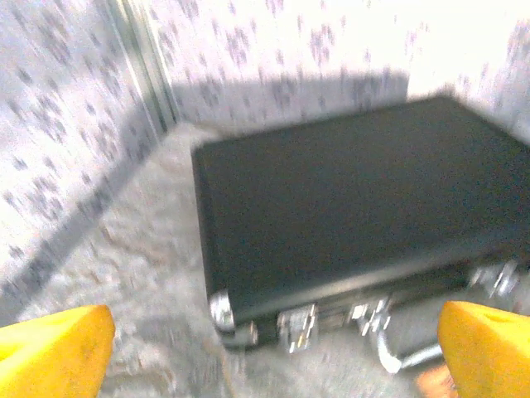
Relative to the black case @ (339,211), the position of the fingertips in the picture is lower.
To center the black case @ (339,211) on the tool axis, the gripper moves 5 centimetres to the right and 4 centimetres down.
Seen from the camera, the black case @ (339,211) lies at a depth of 24 centimetres.
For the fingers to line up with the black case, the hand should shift 5 centimetres to the right.
